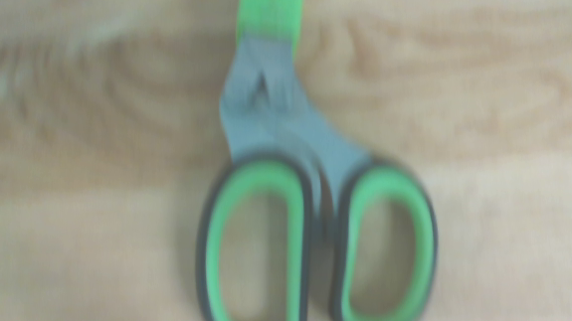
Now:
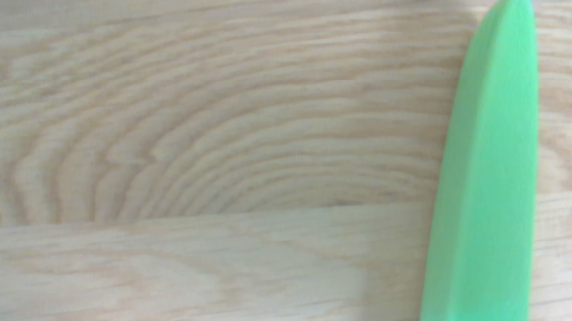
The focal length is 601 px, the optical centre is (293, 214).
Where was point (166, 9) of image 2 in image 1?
out of view
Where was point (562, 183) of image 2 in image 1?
out of view
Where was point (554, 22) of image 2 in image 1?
out of view
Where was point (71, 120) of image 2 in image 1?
out of view
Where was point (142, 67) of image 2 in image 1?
out of view
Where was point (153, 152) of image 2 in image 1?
out of view
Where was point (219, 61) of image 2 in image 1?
out of view
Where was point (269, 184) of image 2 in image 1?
out of view
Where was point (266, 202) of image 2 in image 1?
out of view
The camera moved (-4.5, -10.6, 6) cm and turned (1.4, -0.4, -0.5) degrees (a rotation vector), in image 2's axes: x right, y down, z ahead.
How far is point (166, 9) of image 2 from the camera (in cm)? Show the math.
Same point in image 1: out of view, so can't triangulate
Depth ≈ 15.8 cm
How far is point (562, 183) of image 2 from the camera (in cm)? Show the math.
Same point in image 1: out of view, so can't triangulate
Depth ≈ 15.7 cm
